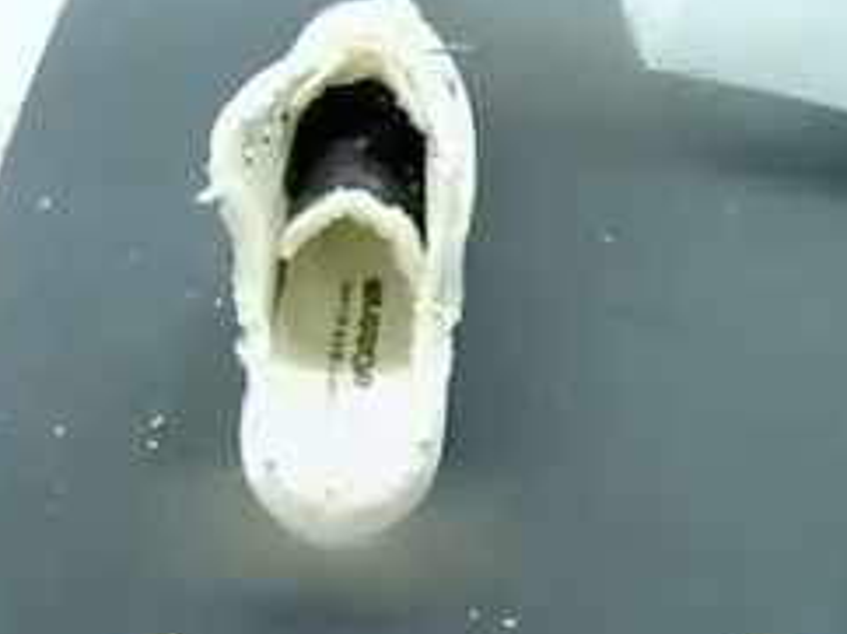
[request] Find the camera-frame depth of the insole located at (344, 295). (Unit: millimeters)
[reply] That's 303 millimeters.
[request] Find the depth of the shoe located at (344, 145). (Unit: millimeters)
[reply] That's 283 millimeters.
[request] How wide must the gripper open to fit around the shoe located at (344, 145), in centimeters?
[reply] Around 7.9 centimeters across.
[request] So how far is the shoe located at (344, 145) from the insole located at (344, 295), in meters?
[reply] That's roughly 0.062 meters.
